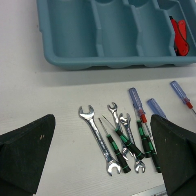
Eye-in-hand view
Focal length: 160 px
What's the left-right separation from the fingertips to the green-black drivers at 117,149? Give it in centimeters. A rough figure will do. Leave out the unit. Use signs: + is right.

3

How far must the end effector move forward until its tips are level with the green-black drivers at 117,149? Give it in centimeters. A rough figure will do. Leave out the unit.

7

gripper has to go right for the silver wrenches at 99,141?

no

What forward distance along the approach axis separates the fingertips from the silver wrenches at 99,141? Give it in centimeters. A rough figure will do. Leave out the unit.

8

